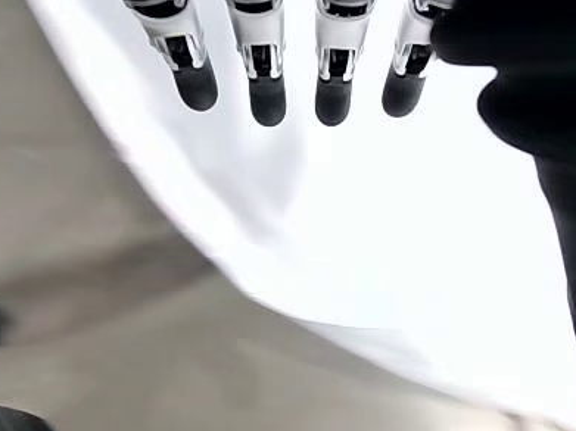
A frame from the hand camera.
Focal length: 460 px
Query: Work out how far the surface at x=164, y=41 is from the camera's viewpoint. Answer in millimetres. A rough figure will do.
Result: 133 millimeters
Query: Report the depth value at the surface at x=556, y=159. Answer in millimetres. A rough figure will do.
Result: 61 millimeters
Query: How far back from the lens is the surface at x=181, y=8? Answer in millimetres. A rough figure will do.
Result: 121 millimeters
Query: Please tell me the depth of the surface at x=541, y=46 as seen from the camera. Answer in millimetres. A rough figure will do.
Result: 54 millimeters
Query: depth from camera for the surface at x=267, y=6
Answer in millimetres. A rough figure will do.
Result: 126 millimeters
Query: What's nearer the camera in this picture, the surface at x=276, y=44 or the surface at x=121, y=12?
Result: the surface at x=276, y=44
